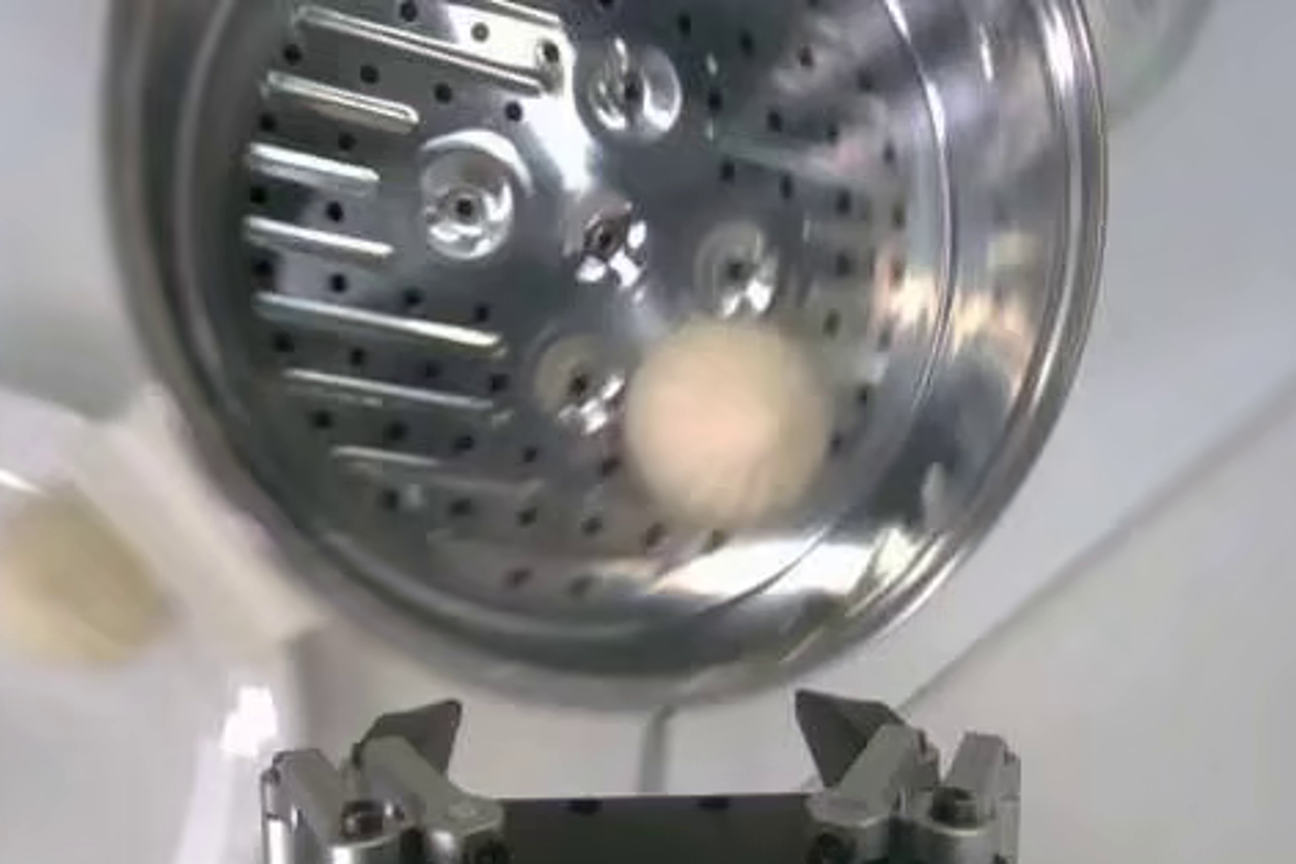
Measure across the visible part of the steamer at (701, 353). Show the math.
Actual span ~ 27.8 cm
Edges: (152, 353), (1080, 353)
Span in the image = 1080 - 152 = 928 px
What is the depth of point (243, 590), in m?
0.26
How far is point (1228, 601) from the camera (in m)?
0.60
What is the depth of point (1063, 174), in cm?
29.0
